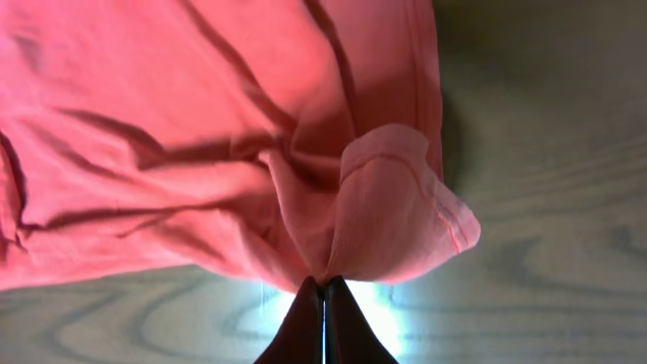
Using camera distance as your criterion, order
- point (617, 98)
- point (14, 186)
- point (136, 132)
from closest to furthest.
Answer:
point (617, 98) < point (136, 132) < point (14, 186)

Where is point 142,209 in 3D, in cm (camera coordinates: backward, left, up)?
(-28.8, 15.9, -2.4)

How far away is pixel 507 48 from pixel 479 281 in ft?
0.569

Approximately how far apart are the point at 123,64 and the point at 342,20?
18.9 centimetres

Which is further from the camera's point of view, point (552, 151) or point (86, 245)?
point (86, 245)

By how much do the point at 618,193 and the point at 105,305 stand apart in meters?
0.436

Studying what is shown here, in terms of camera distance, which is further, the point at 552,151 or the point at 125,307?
the point at 125,307

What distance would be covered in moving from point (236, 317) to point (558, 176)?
279 mm

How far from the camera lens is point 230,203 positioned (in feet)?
0.890

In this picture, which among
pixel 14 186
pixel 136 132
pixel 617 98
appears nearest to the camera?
pixel 617 98

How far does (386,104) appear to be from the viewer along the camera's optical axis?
0.815 feet

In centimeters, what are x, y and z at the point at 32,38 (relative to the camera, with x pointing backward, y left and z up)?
(-29.0, 26.0, 12.8)

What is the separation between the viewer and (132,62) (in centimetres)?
27.7

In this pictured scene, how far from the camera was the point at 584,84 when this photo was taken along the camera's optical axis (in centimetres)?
22.8

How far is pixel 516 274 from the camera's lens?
0.819 ft

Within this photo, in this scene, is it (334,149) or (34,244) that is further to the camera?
(34,244)

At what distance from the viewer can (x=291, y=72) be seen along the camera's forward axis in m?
0.257

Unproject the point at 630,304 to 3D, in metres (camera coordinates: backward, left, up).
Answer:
(-0.240, -0.222, -0.088)

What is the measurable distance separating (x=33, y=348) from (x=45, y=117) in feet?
0.757

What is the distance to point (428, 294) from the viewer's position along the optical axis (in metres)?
0.261

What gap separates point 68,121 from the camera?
0.949 ft

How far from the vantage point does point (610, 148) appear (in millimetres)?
230

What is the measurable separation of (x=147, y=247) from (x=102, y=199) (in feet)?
0.205
